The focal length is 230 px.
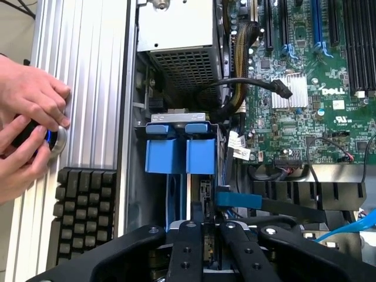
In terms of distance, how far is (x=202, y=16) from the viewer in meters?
0.18

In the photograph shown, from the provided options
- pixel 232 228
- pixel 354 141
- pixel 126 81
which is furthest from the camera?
pixel 354 141

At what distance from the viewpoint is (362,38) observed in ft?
0.95

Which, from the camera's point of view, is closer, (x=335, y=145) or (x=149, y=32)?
(x=149, y=32)

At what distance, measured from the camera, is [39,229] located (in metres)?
0.36

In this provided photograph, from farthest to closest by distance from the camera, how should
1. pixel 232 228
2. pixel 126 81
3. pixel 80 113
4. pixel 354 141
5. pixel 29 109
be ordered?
1. pixel 80 113
2. pixel 29 109
3. pixel 354 141
4. pixel 126 81
5. pixel 232 228

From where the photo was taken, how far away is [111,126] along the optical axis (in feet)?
1.21

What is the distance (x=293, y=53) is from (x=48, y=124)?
0.36 metres

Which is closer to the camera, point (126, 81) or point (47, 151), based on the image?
point (126, 81)

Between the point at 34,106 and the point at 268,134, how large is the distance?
12.91 inches

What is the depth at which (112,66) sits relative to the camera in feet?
1.26

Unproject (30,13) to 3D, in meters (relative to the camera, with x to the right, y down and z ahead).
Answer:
(-0.986, -0.815, 1.436)

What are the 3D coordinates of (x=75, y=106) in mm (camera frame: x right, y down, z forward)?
(-189, -62, 386)

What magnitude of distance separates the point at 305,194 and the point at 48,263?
1.125 feet

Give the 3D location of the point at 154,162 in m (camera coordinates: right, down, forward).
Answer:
(-0.026, 0.015, 0.180)

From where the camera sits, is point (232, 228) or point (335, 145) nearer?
point (232, 228)

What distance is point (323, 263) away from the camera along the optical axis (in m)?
0.08

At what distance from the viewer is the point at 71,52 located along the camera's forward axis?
1.317ft

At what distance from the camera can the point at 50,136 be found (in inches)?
13.98

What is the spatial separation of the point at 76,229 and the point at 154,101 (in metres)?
0.23

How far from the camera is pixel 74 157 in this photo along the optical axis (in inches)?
14.65

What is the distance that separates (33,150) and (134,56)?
9.57 inches

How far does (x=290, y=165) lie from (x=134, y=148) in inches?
7.78
